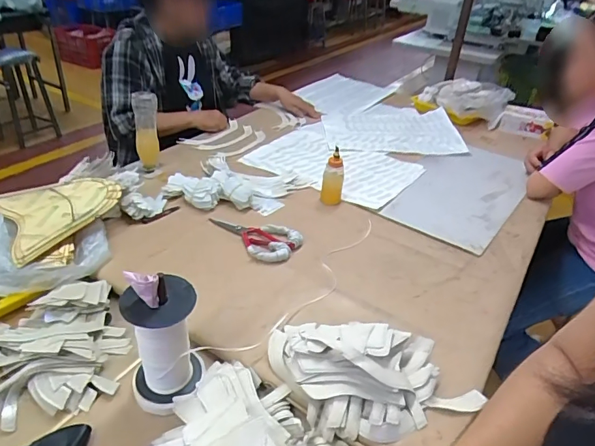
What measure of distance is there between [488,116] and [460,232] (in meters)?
0.694

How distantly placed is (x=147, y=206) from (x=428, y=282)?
619 millimetres

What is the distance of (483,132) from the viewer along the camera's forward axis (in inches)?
60.56

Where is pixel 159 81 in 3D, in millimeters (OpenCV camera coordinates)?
(-413, -422, 1332)

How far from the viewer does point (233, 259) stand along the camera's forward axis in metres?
0.902

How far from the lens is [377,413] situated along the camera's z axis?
0.623 meters

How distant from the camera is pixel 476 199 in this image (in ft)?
3.871

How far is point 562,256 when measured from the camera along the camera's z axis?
4.373 feet

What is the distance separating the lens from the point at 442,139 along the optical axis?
1458 millimetres

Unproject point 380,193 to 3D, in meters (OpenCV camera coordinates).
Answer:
(0.213, -0.076, 1.169)

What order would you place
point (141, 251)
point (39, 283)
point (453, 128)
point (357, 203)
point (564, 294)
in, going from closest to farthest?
point (39, 283), point (141, 251), point (357, 203), point (564, 294), point (453, 128)

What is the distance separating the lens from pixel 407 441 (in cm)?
61.1

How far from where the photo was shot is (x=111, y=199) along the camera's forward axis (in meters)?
0.906

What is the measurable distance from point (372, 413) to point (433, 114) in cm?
121.5

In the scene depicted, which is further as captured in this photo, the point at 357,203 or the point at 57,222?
the point at 357,203

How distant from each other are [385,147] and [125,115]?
2.564ft

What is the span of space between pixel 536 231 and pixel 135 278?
0.908 metres

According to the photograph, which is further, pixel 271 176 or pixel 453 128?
pixel 453 128

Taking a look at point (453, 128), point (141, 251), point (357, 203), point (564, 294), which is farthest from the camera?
point (453, 128)

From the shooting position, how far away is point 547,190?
118.9 centimetres

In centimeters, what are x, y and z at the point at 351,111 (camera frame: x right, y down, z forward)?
(19.9, -40.8, 166.7)

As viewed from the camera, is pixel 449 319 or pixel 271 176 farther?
pixel 271 176

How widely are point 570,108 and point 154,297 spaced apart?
1.242m
